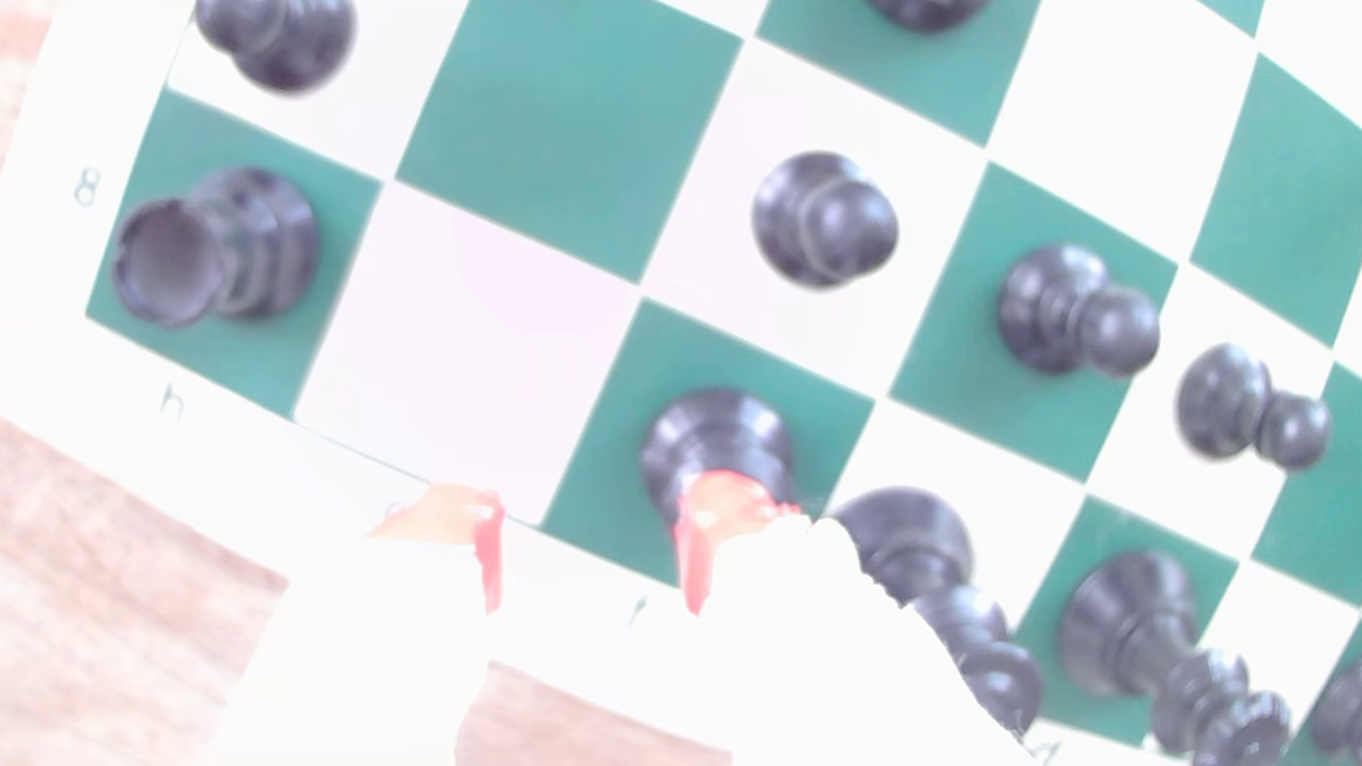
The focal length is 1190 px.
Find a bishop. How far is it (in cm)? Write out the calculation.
Pixel: (718, 433)
Edges: (640, 466), (787, 436)
Size in the image = sqrt((787 - 640)**2 + (466 - 436)**2) = 150 px
Actual size ~ 2.0 cm
Depth = focal length * actual size / size in the image = 1190 * 2.0 / 150 = 15.9 cm
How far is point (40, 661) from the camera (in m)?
0.173
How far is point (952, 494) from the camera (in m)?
0.162
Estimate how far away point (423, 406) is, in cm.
16.4
